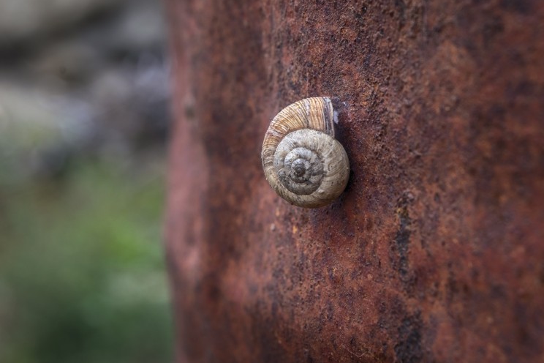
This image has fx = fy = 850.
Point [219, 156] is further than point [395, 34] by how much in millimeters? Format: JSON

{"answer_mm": 43}

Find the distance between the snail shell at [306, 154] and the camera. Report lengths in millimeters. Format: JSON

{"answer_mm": 118}

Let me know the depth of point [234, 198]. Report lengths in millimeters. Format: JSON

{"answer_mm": 150}

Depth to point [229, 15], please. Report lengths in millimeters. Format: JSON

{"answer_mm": 147}

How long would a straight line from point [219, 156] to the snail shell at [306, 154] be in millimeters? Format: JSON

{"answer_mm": 39}

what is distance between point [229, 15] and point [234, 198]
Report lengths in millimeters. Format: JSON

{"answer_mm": 32}

